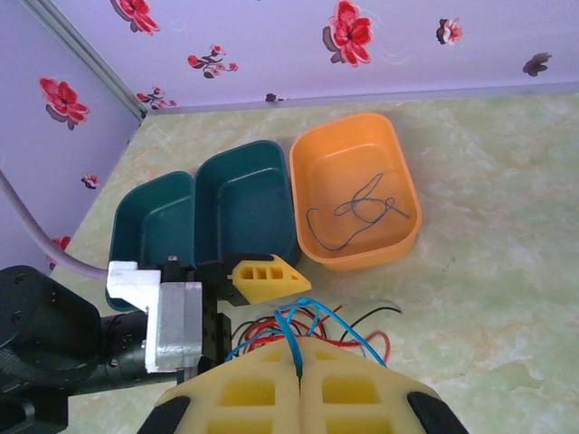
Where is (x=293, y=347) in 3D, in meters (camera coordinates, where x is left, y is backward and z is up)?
(0.000, -0.082, -0.030)

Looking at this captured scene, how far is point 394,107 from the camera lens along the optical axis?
2.057 ft

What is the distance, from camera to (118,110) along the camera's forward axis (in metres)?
0.904

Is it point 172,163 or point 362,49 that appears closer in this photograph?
point 362,49

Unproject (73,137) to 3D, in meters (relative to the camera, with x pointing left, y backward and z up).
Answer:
(0.507, -0.811, 0.186)

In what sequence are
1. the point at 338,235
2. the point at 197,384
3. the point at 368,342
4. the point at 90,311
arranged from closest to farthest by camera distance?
the point at 197,384
the point at 90,311
the point at 368,342
the point at 338,235

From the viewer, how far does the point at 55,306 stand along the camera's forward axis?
211 mm

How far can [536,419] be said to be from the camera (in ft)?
1.159

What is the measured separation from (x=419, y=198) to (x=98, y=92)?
2.593ft

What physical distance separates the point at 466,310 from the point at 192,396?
435 mm

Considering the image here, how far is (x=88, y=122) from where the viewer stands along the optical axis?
83.7 centimetres

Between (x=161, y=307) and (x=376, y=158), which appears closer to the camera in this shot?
(x=161, y=307)

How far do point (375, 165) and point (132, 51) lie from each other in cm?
60.3

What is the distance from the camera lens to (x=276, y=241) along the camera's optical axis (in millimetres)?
563

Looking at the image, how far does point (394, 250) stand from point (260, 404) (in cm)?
38.1

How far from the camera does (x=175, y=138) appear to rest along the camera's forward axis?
2.645 feet

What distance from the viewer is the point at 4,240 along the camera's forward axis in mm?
708
